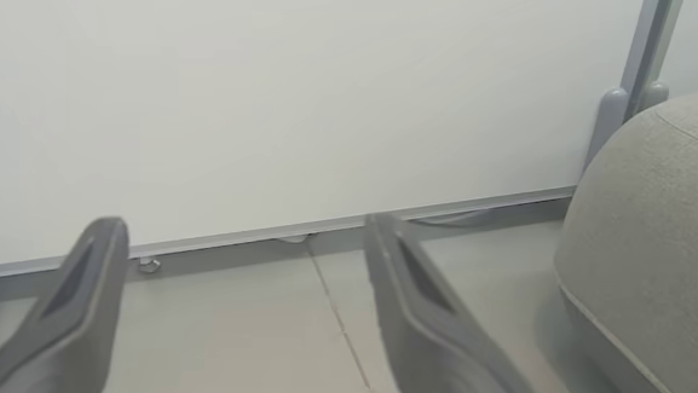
(1) Distance of pixel [148, 220] from the lens?
1) 141 centimeters
2) 43 centimeters
3) 78 centimeters
4) 24 centimeters
Solution: 3
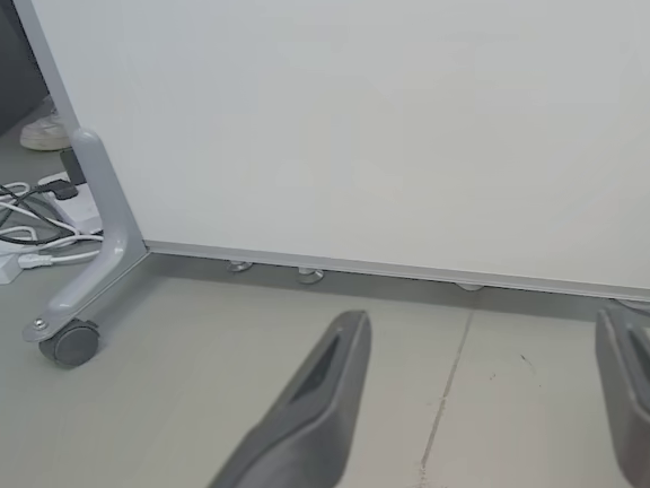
(2) Distance of pixel [582, 388] from the lens?
1) 60 centimeters
2) 30 centimeters
Solution: 1
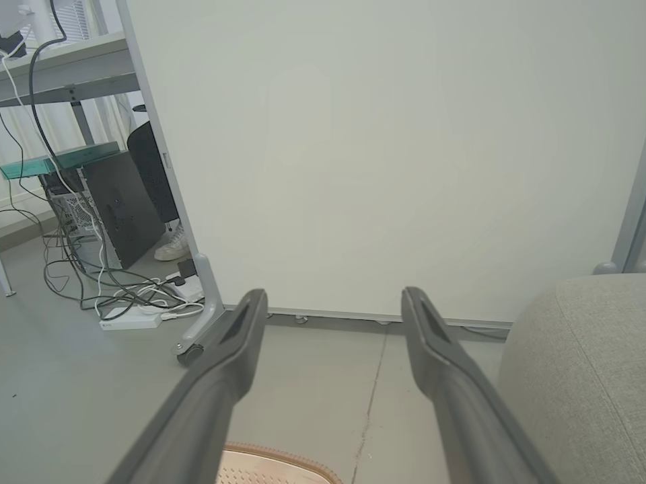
(3) Distance of pixel [518, 377] from the lens?
1) 12 centimeters
2) 6 centimeters
3) 22 centimeters
4) 43 centimeters
Solution: 4
